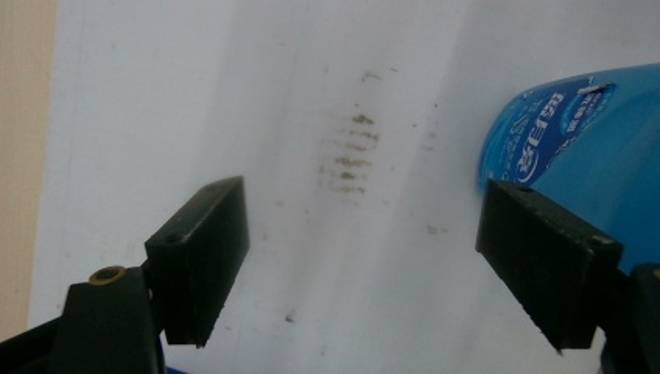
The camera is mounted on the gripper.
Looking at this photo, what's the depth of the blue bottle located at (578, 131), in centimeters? 14.8
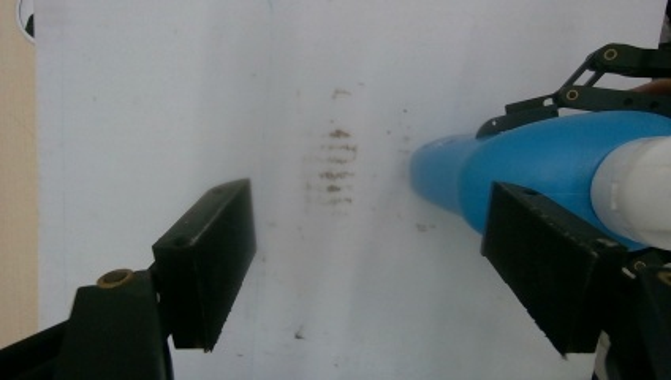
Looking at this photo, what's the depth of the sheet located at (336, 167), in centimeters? 28.6
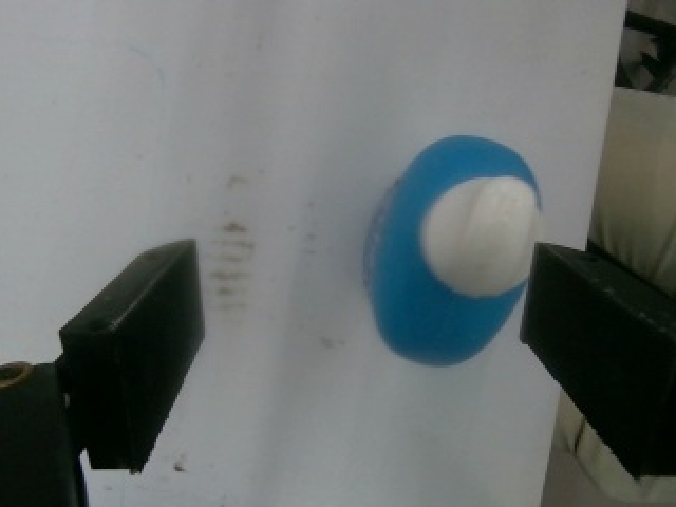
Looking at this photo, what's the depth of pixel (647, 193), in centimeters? 44.3
